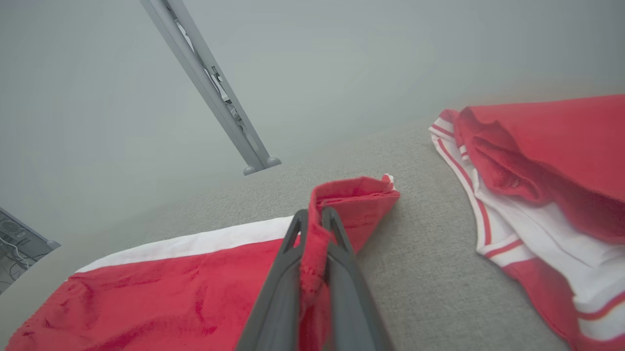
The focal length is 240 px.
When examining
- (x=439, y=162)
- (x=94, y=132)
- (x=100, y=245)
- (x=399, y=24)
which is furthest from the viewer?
(x=94, y=132)

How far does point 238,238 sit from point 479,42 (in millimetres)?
618

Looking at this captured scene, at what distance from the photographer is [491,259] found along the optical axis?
13.9 cm

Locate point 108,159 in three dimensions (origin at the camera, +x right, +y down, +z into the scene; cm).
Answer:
(-59.9, -10.8, 69.1)

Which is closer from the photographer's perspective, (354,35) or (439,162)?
(439,162)

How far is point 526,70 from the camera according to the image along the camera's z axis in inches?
20.33

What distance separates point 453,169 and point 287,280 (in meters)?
0.200

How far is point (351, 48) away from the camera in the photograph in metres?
0.513

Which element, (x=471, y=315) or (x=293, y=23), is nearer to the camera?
(x=471, y=315)

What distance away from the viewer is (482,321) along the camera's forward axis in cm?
12.2

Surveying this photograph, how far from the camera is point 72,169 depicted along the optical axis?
0.715 metres

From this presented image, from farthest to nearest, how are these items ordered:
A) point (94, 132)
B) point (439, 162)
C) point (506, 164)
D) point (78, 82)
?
point (94, 132) → point (78, 82) → point (439, 162) → point (506, 164)

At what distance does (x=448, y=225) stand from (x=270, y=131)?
55.4 cm

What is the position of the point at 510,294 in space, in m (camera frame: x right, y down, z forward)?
(0.108, 0.054, 0.126)

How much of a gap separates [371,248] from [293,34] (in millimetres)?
506

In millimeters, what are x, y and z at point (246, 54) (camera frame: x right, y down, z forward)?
(-145, -316, 528)

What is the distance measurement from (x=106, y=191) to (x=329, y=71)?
2.595 ft

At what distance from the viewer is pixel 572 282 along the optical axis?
10.5 centimetres

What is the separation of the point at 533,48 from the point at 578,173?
1.910 ft

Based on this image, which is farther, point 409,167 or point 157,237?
point 157,237

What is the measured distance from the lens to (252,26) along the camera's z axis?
1.623ft

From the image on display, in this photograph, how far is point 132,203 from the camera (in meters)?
0.797

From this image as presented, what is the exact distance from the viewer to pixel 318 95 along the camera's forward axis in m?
0.579
